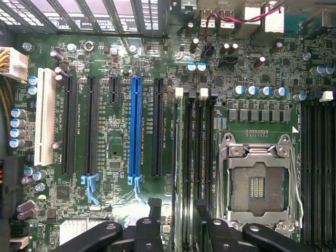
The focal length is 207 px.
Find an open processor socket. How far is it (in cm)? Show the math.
Pixel: (257, 183)
Edges: (217, 183), (297, 185)
Span in pixels = √((297 − 217)² + (185 − 183)²) = 80 px
True span ≈ 7.6 cm
Depth = focal length × true span / span in pixels = 207 × 7.6 / 80 = 19.7 cm
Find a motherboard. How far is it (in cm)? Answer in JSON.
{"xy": [115, 152], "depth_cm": 19.6}
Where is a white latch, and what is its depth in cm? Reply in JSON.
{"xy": [180, 92], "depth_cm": 18.0}
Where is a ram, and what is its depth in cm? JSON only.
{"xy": [180, 157], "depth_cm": 19.5}
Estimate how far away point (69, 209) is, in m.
0.193
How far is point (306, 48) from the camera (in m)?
0.206
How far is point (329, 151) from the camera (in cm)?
20.1
